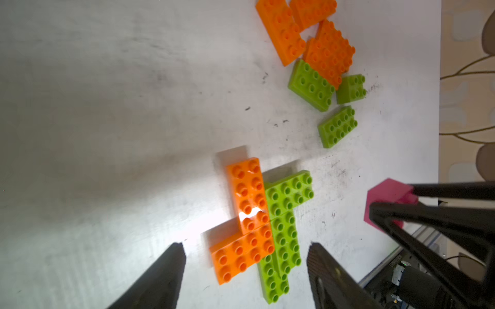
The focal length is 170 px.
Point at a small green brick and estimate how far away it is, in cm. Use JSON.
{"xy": [291, 191], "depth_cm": 18.1}
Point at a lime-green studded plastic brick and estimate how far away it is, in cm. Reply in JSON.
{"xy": [312, 87], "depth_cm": 20.0}
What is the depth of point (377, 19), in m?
0.273
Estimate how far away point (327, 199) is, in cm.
24.3
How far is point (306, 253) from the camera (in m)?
0.230
